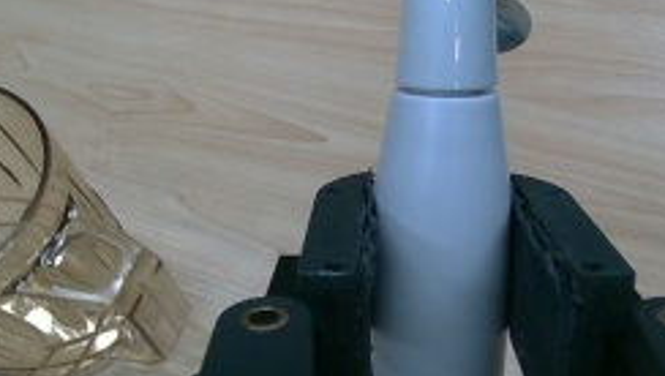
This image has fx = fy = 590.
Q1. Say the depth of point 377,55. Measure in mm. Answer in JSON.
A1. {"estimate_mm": 322}

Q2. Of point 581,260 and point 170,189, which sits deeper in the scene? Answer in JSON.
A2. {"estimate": "point 170,189"}

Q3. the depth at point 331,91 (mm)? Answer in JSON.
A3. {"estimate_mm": 311}

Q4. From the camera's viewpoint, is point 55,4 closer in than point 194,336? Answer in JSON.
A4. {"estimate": false}

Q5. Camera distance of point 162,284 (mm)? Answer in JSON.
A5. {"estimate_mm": 246}

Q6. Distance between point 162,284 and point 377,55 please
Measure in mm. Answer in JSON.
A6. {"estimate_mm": 164}

